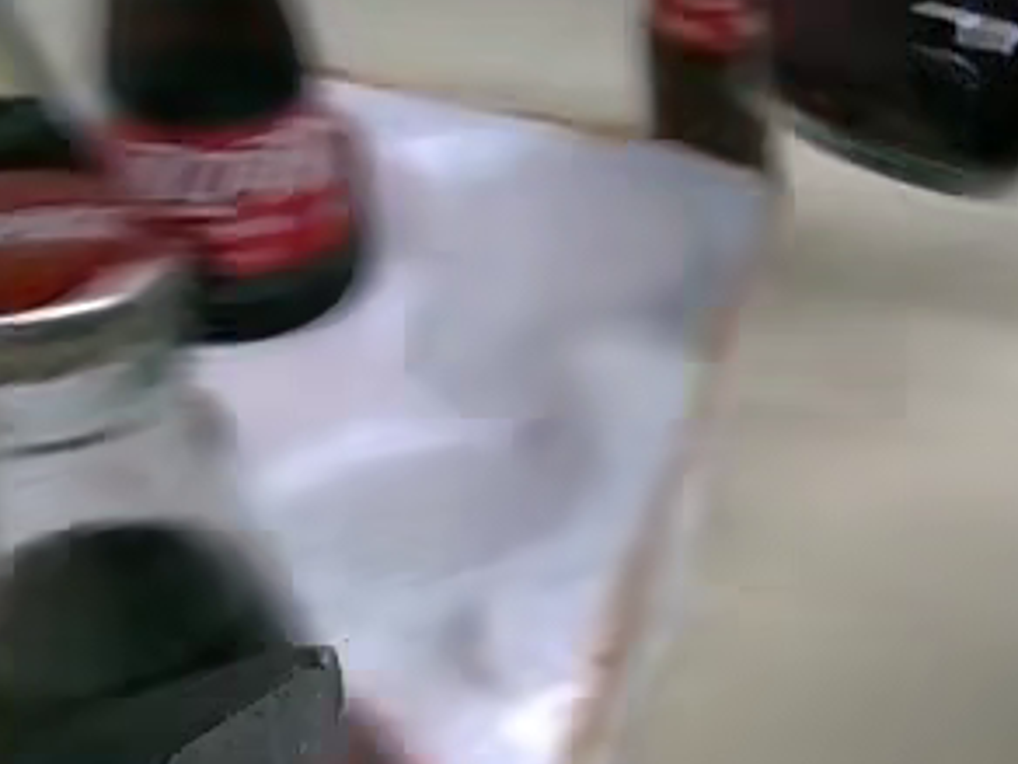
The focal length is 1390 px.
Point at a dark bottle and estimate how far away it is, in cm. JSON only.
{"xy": [231, 141], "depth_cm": 28.8}
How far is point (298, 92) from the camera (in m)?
0.298
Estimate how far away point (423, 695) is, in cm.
20.3
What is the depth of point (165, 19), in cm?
27.7
